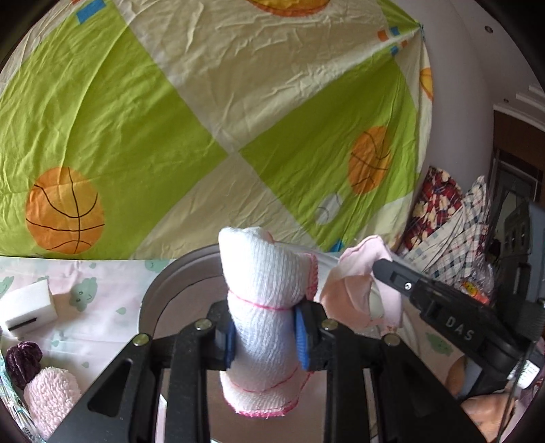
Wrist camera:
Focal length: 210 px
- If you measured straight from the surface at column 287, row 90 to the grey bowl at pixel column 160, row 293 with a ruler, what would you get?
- 30.2 cm
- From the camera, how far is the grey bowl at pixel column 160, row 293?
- 18.2 cm
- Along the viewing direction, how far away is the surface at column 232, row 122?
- 24.1 cm
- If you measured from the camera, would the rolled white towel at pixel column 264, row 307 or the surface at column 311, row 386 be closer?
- the rolled white towel at pixel column 264, row 307
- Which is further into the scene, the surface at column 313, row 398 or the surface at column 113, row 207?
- the surface at column 113, row 207
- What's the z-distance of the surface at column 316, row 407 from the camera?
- 13.7 cm
